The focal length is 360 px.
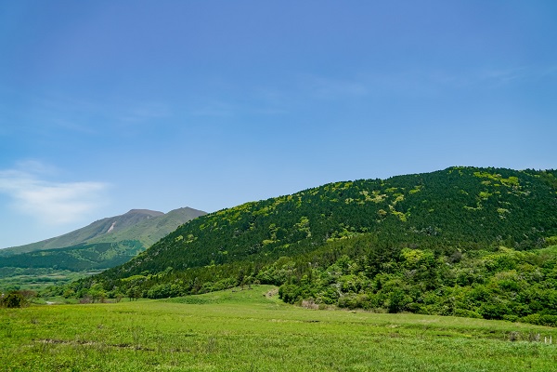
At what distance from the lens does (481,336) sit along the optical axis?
6247 cm

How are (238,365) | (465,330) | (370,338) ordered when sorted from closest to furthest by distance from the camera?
(238,365), (370,338), (465,330)

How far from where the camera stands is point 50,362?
3356 cm

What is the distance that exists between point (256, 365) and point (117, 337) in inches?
934

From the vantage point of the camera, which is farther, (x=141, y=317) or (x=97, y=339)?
(x=141, y=317)

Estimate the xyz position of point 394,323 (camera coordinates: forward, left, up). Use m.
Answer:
(76.06, -24.65, -29.20)

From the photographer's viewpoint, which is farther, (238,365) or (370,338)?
(370,338)

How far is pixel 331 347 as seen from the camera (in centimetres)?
4747

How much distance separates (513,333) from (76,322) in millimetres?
77407

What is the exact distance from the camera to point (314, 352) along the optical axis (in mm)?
44219

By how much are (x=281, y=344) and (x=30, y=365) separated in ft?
93.5

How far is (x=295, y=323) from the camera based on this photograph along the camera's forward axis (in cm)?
7488

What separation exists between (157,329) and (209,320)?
17273 millimetres

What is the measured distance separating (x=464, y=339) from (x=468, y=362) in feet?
54.0

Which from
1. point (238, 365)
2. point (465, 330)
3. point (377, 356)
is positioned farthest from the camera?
point (465, 330)

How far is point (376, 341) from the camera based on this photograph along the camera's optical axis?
5303cm

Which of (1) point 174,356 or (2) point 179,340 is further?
(2) point 179,340

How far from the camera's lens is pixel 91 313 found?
77938 mm

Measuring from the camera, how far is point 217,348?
4431cm

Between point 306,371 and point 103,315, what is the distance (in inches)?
2270

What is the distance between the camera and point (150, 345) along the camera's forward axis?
44.8 meters

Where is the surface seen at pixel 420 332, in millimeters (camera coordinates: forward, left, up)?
(63438, -25346, -26007)

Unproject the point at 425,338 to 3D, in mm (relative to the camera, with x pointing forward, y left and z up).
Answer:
(56062, -23129, -24005)
